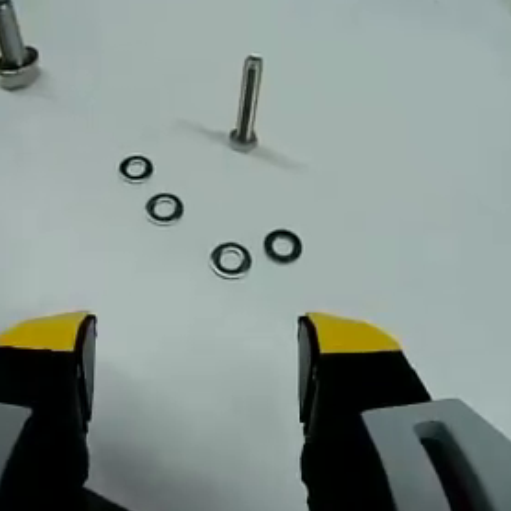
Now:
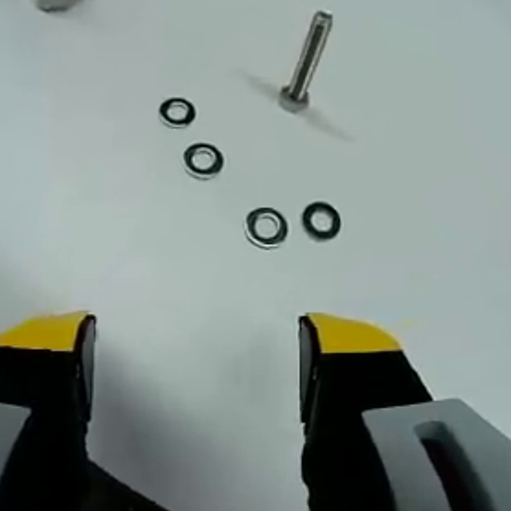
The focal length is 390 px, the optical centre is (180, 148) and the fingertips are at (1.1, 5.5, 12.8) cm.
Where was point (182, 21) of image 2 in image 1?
[132, 84]
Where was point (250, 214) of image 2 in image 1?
[214, 250]
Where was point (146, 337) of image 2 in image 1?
[132, 366]
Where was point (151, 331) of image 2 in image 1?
[136, 361]
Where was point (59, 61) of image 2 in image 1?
[23, 136]
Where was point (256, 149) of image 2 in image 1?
[213, 192]
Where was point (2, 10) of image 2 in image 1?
out of view
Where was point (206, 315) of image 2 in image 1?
[185, 345]
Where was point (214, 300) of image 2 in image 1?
[189, 331]
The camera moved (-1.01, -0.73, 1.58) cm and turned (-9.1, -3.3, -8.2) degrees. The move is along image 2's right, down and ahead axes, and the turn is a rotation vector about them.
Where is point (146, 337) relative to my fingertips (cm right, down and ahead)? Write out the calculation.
Same point in image 1: (132, 366)
Lens distortion: too large to triangulate
Estimated depth ~ 14.1 cm
Right of the camera ~ -1.3 cm
Down from the camera ~ 7.5 cm
From the fingertips = (right, down, depth) - fingertips = (-1.3, 7.5, 14.1) - (1.1, 5.5, 12.8) = (-2.4, 2.0, 1.3) cm
Would the fingertips close on that exact spot? no
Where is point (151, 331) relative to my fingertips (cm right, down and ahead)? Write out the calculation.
Same point in image 1: (136, 361)
Lens distortion: too large to triangulate
Estimated depth ~ 14.2 cm
Right of the camera ~ -1.1 cm
Down from the camera ~ 7.3 cm
From the fingertips = (right, down, depth) - fingertips = (-1.1, 7.3, 14.2) - (1.1, 5.5, 12.8) = (-2.2, 1.8, 1.4) cm
Would the fingertips close on that exact spot? maybe
